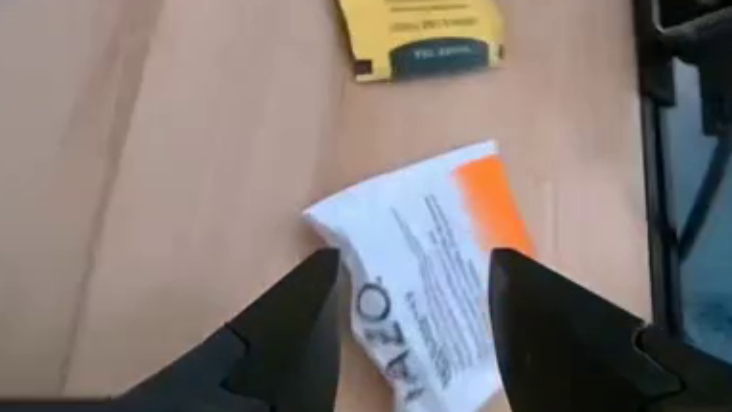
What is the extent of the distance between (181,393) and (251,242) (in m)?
0.080

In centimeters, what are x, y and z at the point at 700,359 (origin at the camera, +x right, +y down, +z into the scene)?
(3.6, 1.6, 6.7)

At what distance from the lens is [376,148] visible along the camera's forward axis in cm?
16.7

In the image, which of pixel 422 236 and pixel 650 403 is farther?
pixel 422 236

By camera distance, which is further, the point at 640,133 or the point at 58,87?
the point at 640,133

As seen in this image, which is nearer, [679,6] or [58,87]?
[58,87]

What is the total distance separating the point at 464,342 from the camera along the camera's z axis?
0.170 meters

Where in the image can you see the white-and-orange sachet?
(426, 288)

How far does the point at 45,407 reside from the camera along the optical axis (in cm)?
3.7

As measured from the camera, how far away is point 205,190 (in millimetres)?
136

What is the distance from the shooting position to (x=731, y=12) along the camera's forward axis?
0.771ft

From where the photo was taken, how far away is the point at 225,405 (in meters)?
0.059

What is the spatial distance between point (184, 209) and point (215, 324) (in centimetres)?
2.5

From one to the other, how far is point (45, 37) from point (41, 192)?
0.104ft

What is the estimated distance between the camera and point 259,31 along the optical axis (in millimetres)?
152

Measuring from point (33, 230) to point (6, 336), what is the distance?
19mm

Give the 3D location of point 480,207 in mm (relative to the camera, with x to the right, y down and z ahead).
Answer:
(34, 0, 185)

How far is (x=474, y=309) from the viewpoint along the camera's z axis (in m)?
0.176
